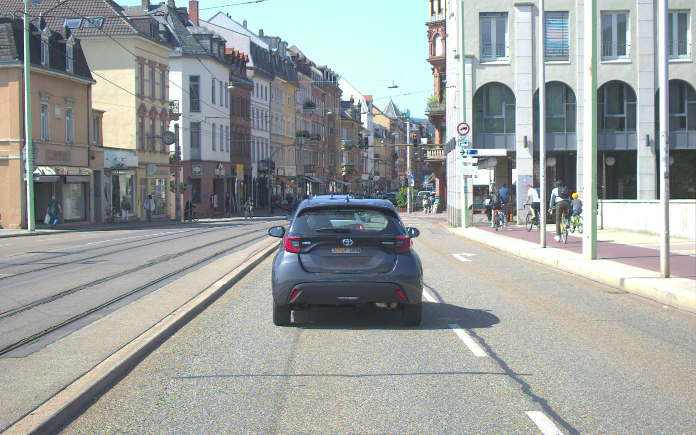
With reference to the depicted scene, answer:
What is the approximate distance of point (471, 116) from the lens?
193 feet

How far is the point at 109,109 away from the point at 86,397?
66227mm

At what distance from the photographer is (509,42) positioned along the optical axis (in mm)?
64590

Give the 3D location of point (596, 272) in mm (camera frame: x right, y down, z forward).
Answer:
(4730, 1105, 23391)

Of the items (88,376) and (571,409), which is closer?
(571,409)

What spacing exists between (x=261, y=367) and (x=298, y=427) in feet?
9.72

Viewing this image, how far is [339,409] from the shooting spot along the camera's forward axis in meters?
8.93

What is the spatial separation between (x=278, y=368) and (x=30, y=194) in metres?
52.5

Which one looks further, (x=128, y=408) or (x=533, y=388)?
(x=533, y=388)

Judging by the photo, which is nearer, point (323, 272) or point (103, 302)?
point (323, 272)

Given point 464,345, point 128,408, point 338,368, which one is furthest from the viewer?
point 464,345

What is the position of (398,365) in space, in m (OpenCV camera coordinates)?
(0.48, 1.38, 11.34)

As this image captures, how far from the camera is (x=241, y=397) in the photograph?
9440 millimetres

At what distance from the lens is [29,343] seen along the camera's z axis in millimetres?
12386

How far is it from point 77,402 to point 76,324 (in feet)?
18.8

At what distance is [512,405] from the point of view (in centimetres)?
909

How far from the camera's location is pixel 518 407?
9065mm

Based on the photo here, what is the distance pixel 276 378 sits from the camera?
1034cm

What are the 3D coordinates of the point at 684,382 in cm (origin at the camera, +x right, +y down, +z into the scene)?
(285, 141, 1045)

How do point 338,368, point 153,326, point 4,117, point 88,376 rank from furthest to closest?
point 4,117 → point 153,326 → point 338,368 → point 88,376

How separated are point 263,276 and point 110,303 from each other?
6.69m

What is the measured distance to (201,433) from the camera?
7969 mm

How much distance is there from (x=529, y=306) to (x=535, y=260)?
43.5 feet
